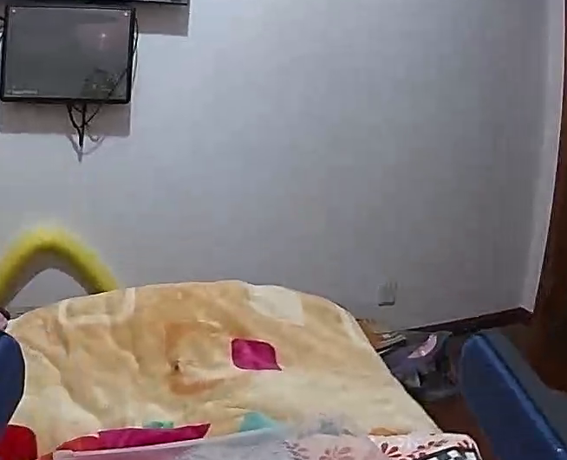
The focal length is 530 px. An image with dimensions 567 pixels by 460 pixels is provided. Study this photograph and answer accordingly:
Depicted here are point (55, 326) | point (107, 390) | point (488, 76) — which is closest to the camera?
point (107, 390)

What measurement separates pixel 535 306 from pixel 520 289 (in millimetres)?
117

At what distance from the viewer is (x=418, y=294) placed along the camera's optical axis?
220.7 centimetres

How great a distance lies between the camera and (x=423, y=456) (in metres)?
0.508

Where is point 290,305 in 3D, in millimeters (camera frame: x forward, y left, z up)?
(1074, -16, -153)

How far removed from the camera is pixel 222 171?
5.702 ft

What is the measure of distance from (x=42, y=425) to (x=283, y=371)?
1.338 ft

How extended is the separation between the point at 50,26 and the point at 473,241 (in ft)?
6.161

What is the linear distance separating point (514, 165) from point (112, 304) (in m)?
1.942

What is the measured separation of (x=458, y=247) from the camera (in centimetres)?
223.2

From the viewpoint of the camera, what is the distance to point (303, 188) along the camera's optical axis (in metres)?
1.869

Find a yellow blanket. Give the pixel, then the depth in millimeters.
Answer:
(183, 344), 912 millimeters

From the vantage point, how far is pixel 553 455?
0.076 metres

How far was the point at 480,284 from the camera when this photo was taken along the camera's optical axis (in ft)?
7.731

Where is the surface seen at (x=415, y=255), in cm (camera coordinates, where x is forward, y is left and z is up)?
(214.2, -54.2, -10.7)

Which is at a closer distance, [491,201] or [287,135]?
[287,135]

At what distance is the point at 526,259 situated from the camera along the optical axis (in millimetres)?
2453

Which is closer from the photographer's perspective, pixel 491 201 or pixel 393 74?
pixel 393 74
